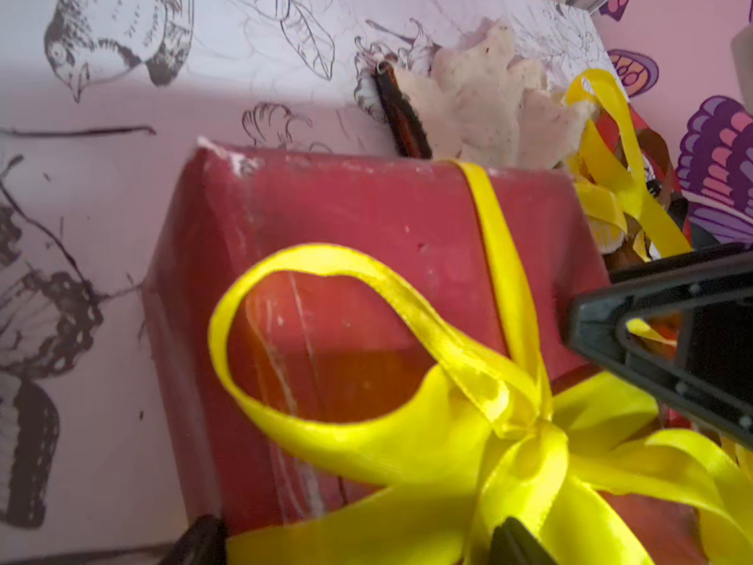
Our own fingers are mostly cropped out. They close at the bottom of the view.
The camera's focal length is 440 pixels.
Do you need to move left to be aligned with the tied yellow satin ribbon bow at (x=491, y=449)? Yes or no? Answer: no
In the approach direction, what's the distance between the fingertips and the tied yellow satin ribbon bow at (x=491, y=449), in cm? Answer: 0.6 cm
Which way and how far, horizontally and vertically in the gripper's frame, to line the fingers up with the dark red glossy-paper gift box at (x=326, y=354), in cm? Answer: left: 0.6 cm / up: 4.1 cm
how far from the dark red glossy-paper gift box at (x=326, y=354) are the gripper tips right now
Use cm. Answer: 4.2 cm
